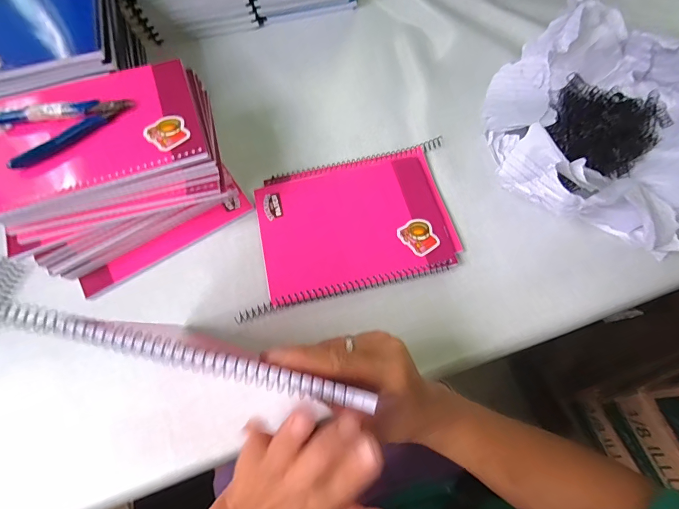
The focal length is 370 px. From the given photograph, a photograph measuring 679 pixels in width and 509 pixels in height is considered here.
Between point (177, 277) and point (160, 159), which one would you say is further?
point (177, 277)

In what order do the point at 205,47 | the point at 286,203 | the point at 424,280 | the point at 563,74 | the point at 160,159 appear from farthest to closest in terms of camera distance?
the point at 205,47, the point at 563,74, the point at 286,203, the point at 424,280, the point at 160,159

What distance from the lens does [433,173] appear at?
445mm

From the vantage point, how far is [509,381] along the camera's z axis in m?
1.002

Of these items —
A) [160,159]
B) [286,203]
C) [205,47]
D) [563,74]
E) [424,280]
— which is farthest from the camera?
[205,47]

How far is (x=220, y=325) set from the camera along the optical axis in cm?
36.6

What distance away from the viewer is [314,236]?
40.3 cm

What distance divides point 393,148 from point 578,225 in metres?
0.229

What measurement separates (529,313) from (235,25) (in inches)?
22.65

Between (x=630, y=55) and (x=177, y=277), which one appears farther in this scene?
(x=630, y=55)

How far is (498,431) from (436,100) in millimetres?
404

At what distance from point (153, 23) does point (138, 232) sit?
13.91 inches

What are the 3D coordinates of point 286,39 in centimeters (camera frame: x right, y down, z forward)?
(-8.2, -33.3, 56.9)

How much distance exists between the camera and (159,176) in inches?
13.61

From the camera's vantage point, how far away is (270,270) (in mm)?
383

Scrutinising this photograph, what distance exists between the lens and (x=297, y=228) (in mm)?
407

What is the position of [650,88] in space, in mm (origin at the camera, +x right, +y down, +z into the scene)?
(406, -217, 480)

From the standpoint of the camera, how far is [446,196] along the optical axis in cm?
43.4

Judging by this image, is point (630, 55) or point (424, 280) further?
point (630, 55)

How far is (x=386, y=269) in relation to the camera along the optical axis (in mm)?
383

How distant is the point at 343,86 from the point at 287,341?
14.47 inches

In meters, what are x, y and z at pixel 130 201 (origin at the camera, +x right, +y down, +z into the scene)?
(-0.201, -0.051, 0.354)

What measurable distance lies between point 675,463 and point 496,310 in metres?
0.588
